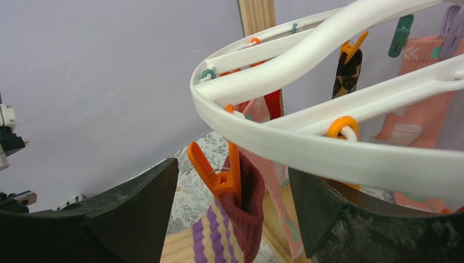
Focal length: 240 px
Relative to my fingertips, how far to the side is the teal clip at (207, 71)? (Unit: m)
left 0.024 m
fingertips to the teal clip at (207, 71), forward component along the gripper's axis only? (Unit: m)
around 0.096 m
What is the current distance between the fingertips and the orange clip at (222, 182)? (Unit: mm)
around 25 mm
